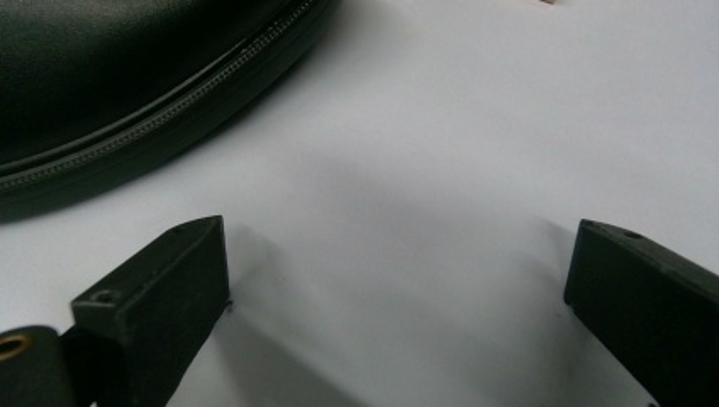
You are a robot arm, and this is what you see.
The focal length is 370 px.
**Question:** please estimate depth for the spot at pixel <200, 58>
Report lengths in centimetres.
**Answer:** ~10.2cm.

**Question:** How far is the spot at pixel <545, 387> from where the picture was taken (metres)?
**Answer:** ~0.092m.

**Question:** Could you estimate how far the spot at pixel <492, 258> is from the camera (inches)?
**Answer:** ~4.2in.

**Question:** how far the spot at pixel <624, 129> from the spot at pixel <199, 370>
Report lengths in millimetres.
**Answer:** ~148mm.

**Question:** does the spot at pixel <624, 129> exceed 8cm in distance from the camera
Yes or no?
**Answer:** Yes.

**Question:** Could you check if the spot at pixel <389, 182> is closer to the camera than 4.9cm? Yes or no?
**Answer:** No.

